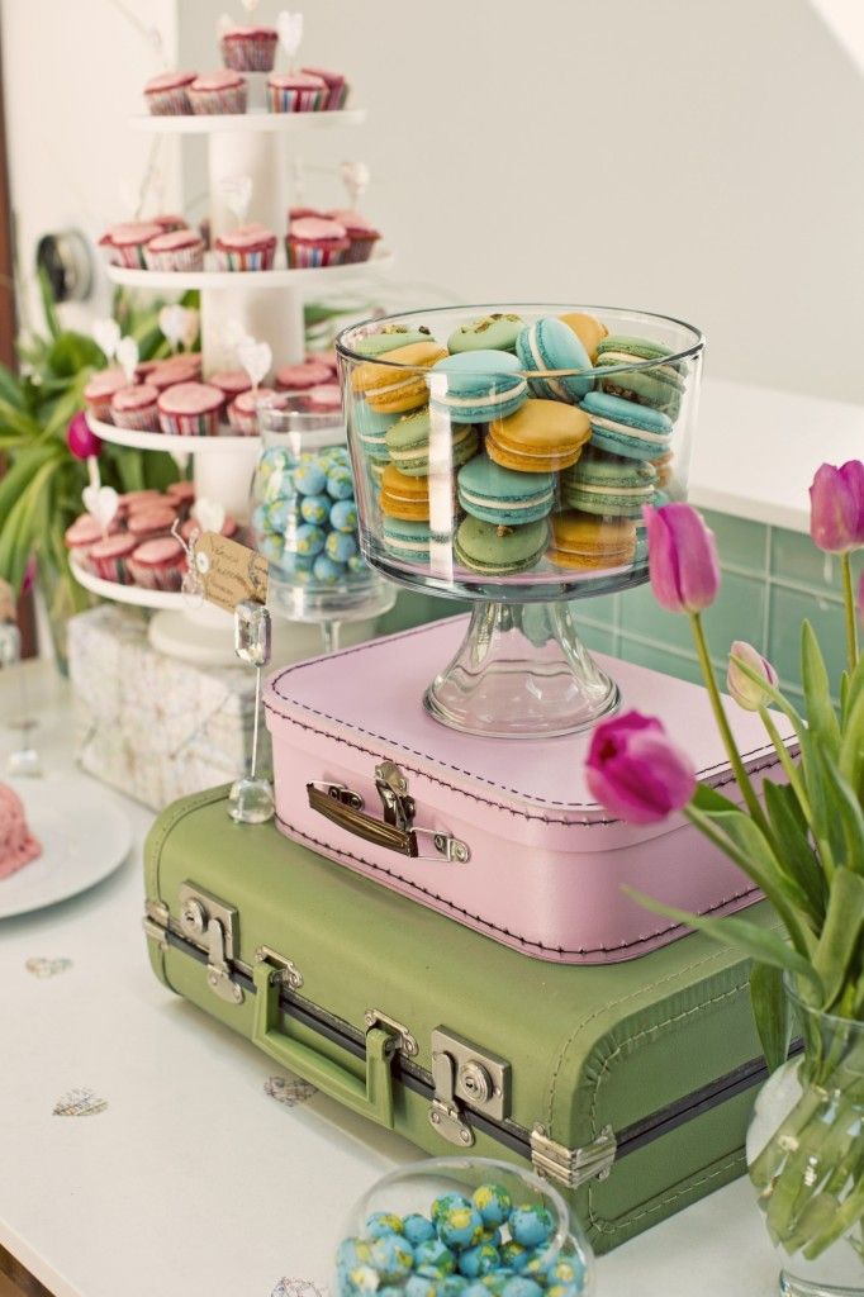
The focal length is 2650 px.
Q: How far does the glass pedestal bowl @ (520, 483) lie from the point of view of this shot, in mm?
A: 1589 mm.
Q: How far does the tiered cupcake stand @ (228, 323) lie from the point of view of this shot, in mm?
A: 2077 mm.
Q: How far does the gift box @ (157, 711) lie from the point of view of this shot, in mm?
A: 2155 mm.
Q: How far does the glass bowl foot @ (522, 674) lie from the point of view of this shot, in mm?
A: 1723 mm.
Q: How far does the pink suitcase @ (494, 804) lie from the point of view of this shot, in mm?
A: 1621 mm.
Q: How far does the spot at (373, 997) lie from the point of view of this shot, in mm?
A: 1660 mm.
